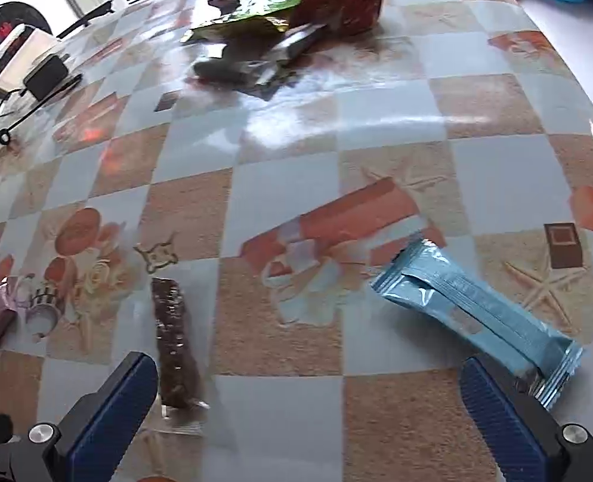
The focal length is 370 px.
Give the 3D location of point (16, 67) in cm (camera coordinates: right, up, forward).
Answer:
(-92.4, 57.4, 84.7)

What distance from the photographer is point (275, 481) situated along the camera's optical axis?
13.4 centimetres

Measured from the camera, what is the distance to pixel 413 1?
282 mm

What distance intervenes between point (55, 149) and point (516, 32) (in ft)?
1.463

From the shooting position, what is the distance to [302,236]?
18.9cm

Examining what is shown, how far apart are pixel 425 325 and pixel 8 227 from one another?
0.365m

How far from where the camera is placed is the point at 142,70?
13.19 inches

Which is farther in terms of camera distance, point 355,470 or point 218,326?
point 218,326

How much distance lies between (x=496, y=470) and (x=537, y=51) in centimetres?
28.6

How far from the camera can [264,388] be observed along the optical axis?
0.157 meters

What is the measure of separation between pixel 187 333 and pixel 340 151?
0.132 metres

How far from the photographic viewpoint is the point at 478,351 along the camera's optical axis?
0.455 ft

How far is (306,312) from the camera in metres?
0.169

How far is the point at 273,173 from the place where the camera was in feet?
0.705

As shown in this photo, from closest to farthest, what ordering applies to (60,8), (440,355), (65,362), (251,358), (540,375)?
(540,375)
(440,355)
(251,358)
(65,362)
(60,8)

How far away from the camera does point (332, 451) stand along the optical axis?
0.136m

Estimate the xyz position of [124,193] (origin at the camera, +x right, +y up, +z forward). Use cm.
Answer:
(-12.4, 3.5, 24.4)

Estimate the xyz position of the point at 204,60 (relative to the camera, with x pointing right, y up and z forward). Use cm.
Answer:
(-7.9, 15.4, 28.0)

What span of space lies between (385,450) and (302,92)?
225 mm

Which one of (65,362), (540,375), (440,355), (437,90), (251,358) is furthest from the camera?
(437,90)

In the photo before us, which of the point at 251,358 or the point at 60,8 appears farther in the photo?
the point at 60,8

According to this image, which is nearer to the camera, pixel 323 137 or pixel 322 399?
pixel 322 399

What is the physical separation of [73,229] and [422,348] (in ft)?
0.818
